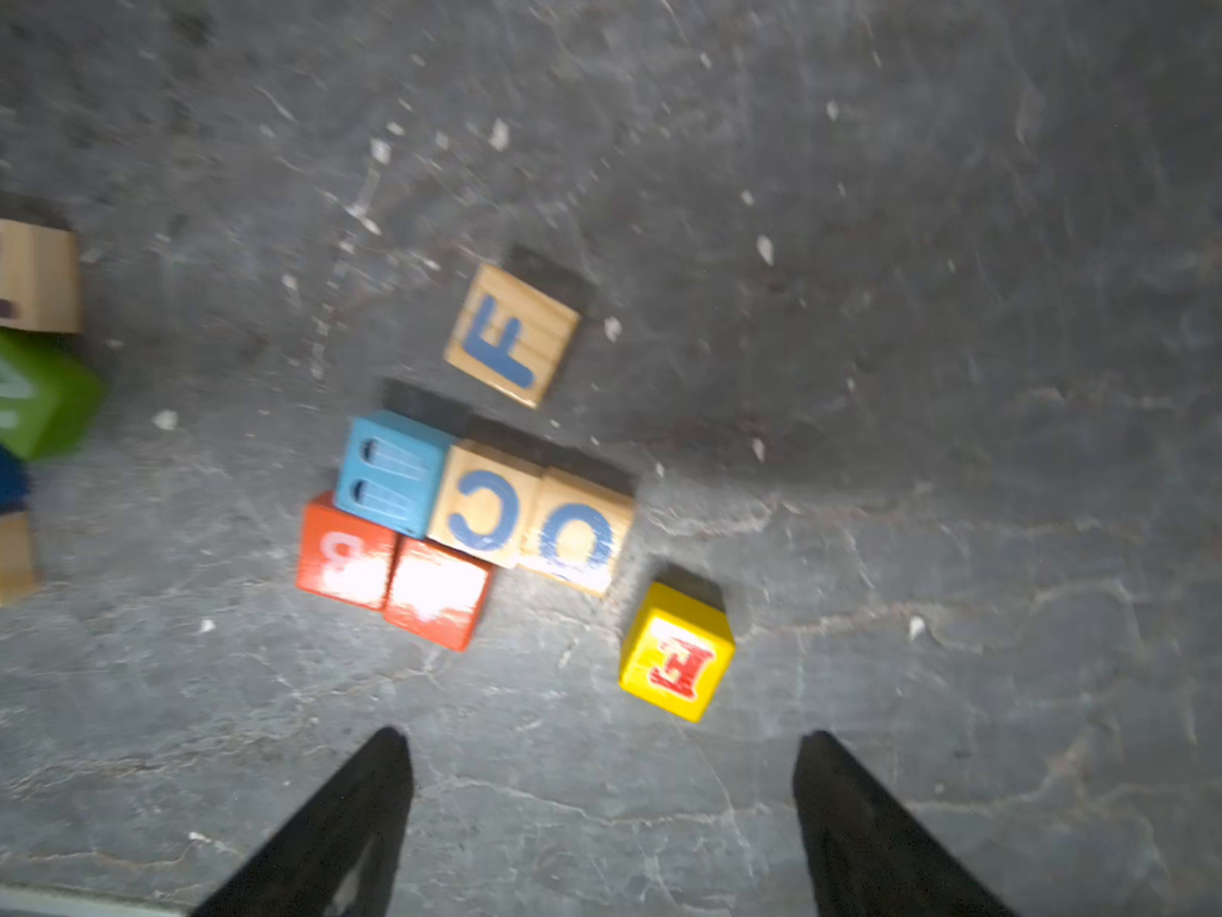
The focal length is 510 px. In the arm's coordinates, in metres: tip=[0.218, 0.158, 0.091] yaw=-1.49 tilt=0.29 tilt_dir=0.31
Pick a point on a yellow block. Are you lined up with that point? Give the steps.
Yellow block: at (680, 638)
Where the gripper would land: (630, 571)
Error right in the image ≈ 0.016 m
Error up in the image ≈ -0.013 m
Image right, in the arm's axes = (cos(yaw), sin(yaw)) = (cos(-1.49), sin(-1.49)) = (0.081, -0.997)
Image up, in the arm's axes = (-sin(yaw), cos(yaw)) = (0.997, 0.081)
Move = error right × image right + error up × image up = 0.016 × (0.081, -0.997) + (-0.013) × (0.997, 0.081) = (-0.012, -0.017) m
Goal = tip + move = (0.218, 0.158) + (-0.012, -0.017) = (0.206, 0.141) m
Length of the move = √((-0.012)² + (-0.017)²) = 0.021 m
Lined up (within 0.02 m)? 0.021 ≥ 0.02, so no
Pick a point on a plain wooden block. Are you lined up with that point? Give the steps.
Plain wooden block: at (492, 482)
Where the gripper would land: (630, 571)
Error right in the image ≈ -0.043 m
Error up in the image ≈ 0.032 m
Image right, in the arm's axes = (cos(yaw), sin(yaw)) = (cos(-1.49), sin(-1.49)) = (0.081, -0.997)
Image up, in the arm's axes = (-sin(yaw), cos(yaw)) = (0.997, 0.081)
Move = error right × image right + error up × image up = -0.043 × (0.081, -0.997) + 0.032 × (0.997, 0.081) = (0.028, 0.045) m
Goal = tip + move = (0.218, 0.158) + (0.028, 0.045) = (0.246, 0.203) m
Length of the move = √(0.028² + 0.045²) = 0.053 m
Lined up (within 0.02 m)? 0.053 ≥ 0.02, so no
